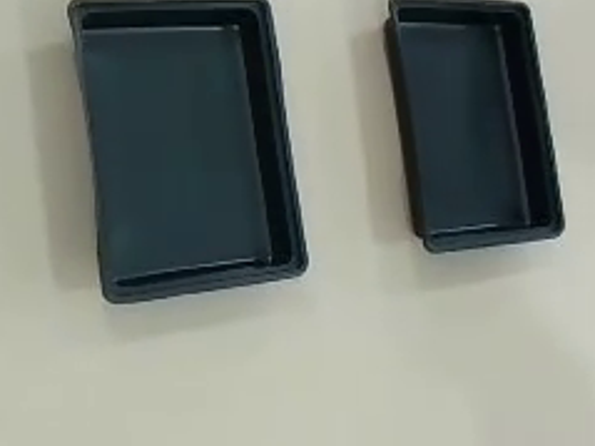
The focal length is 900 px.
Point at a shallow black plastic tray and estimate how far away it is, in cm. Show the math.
Position in the image: (197, 213)
Endpoints: (93, 151), (284, 129)
Size in pixels = sqrt((284 - 93)^2 + (151 - 129)^2) = 192 px
True size ≈ 12.6 cm
Distance = focal length * true size / size in pixels = 900 * 12.6 / 192 = 59.1 cm
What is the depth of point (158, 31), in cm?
58.3
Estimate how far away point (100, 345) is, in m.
0.561
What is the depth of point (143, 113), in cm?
57.7
